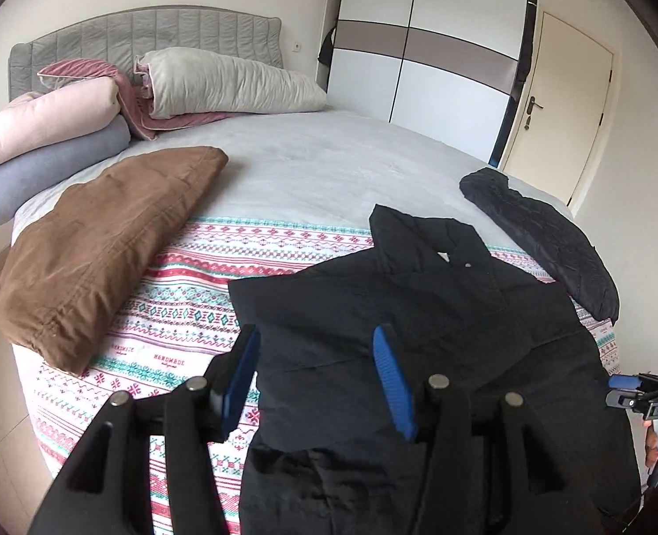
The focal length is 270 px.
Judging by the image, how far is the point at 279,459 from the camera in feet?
0.625

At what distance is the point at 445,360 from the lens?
28.0 centimetres

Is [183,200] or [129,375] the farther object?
[183,200]

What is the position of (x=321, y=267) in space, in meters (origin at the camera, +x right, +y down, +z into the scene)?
(-0.011, 0.000, 0.371)

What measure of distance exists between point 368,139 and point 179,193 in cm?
82.8

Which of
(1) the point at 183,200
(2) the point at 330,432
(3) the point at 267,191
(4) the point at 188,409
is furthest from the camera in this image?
(3) the point at 267,191

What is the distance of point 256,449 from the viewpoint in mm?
191

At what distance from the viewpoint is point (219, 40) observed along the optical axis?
110.6cm

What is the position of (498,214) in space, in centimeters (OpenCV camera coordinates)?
(46.6, -14.3, 63.1)

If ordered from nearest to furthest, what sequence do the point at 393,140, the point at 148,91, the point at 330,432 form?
the point at 330,432, the point at 148,91, the point at 393,140

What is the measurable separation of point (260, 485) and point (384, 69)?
249.9 cm

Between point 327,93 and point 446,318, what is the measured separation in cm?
255.1

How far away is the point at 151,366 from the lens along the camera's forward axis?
24.9 cm

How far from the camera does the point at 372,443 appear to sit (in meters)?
0.210

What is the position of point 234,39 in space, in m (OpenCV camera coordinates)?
(-0.574, -1.434, 1.176)

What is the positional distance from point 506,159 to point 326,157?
2.282 metres

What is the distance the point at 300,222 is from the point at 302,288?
0.652 feet

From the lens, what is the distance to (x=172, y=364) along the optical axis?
26.0 centimetres

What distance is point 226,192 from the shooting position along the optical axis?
542 millimetres

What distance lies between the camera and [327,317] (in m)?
0.308

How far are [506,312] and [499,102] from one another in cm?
196.5

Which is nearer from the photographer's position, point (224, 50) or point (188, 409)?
point (188, 409)

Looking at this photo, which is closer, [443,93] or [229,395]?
[229,395]
